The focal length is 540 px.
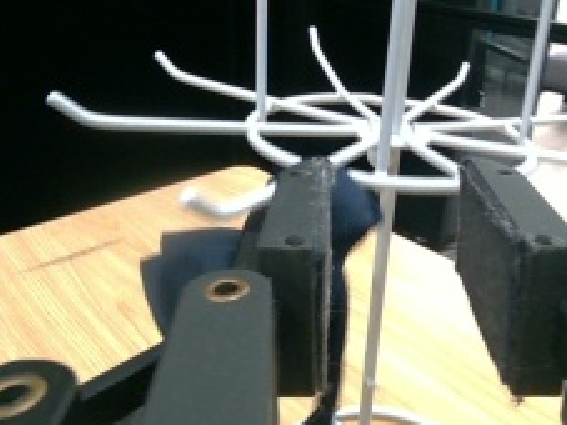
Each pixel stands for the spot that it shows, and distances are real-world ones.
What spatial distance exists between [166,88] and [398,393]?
42.44 inches

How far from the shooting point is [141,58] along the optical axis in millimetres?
1214

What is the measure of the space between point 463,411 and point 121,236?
0.337 m

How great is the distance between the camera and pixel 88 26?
3.647ft

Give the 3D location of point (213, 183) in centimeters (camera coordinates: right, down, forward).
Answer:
(-7.7, -3.4, 63.2)

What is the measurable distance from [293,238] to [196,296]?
0.049 ft

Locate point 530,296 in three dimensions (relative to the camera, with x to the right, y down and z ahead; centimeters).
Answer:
(3.4, 1.1, 7.1)

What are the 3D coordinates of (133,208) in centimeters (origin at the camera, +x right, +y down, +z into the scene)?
(-14.9, -0.5, 57.4)

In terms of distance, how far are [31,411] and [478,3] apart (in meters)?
1.386

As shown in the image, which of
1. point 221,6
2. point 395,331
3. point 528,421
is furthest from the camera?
point 221,6

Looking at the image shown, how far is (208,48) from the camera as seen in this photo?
131.6cm

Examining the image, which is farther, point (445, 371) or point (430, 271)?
point (430, 271)

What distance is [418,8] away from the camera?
1172 mm

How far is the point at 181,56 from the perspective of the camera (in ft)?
4.196

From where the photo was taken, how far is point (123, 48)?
1180 mm

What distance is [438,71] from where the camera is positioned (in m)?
1.304

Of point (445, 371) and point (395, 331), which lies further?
point (395, 331)

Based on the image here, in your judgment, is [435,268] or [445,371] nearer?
[445,371]

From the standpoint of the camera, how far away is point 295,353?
0.254 feet

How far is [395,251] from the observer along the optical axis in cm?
50.2

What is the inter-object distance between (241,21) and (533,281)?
4.488ft

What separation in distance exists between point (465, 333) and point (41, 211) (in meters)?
1.033

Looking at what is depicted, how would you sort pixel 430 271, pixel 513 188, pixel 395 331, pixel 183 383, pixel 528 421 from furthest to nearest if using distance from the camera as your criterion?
pixel 430 271 > pixel 395 331 > pixel 528 421 > pixel 513 188 > pixel 183 383
